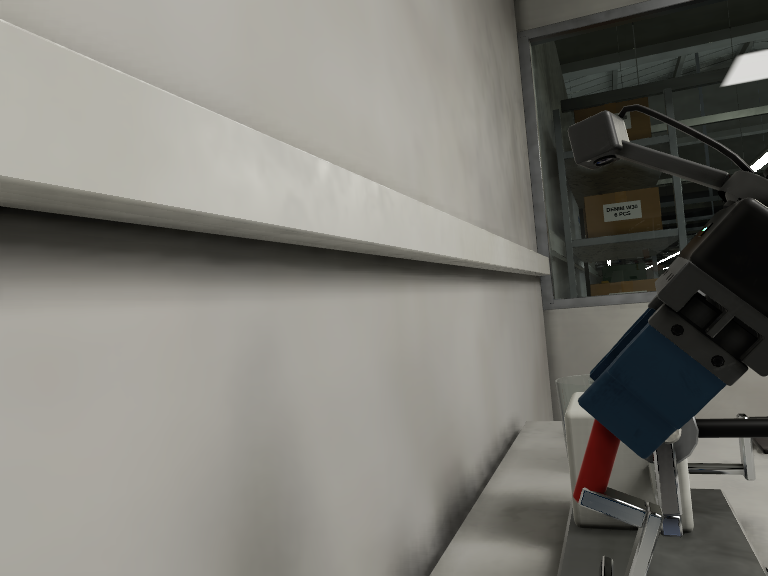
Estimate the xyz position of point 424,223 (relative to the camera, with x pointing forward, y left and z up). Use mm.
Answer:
(679, -46, 74)

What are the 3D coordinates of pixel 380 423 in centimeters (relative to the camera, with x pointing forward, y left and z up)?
(60.7, 0.4, -13.9)

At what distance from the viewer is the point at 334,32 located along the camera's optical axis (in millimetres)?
588

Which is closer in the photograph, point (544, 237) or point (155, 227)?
point (155, 227)

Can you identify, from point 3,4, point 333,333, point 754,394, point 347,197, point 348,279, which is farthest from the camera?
point 754,394

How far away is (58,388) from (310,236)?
0.678 ft

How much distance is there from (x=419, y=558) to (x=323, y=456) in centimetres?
27.2

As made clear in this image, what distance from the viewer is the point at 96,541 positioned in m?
0.275

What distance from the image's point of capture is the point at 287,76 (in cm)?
48.9

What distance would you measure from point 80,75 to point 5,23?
3.2 cm

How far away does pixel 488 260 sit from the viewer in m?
1.017

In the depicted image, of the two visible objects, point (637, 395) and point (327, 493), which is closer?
point (637, 395)

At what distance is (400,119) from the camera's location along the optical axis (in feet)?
2.497

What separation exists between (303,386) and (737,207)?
1.070 feet

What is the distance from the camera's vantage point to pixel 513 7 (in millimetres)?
2082

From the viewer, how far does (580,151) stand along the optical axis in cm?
31.5

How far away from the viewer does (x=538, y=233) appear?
6.806 ft

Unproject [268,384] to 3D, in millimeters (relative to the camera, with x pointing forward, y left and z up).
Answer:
(421, 82, -69)

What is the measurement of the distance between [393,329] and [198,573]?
0.369m

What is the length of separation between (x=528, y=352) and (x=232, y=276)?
1.364 meters

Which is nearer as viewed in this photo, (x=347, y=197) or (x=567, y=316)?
(x=347, y=197)

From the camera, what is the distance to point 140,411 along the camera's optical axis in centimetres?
30.7

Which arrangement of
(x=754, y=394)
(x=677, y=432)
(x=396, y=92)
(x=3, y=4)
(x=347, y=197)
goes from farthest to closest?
(x=754, y=394), (x=396, y=92), (x=347, y=197), (x=677, y=432), (x=3, y=4)
